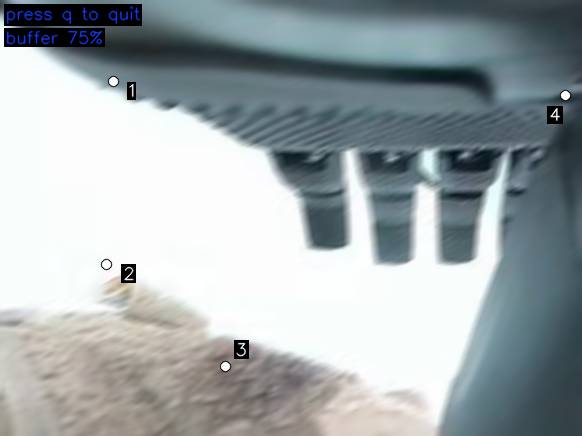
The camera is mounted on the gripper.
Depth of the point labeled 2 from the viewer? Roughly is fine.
21 cm
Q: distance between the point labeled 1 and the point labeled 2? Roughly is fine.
15 cm
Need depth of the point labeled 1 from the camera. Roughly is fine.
7 cm
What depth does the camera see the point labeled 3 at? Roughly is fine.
12 cm
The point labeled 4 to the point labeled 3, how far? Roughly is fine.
9 cm
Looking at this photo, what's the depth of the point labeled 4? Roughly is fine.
5 cm
